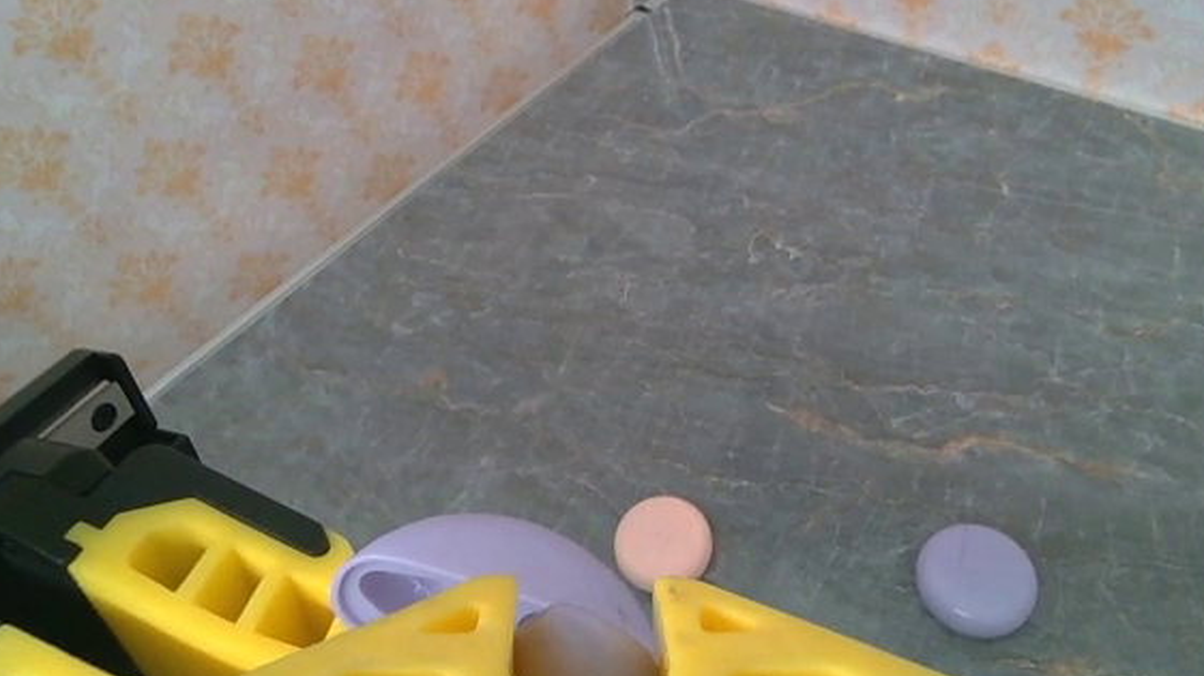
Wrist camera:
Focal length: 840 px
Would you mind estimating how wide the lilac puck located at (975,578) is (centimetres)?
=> Just about 4.9 cm.
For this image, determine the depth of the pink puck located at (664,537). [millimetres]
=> Roughly 416 mm.
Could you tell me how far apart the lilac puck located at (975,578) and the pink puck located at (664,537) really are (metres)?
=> Just about 0.142 m.
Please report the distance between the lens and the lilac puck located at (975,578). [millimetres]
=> Approximately 364 mm.
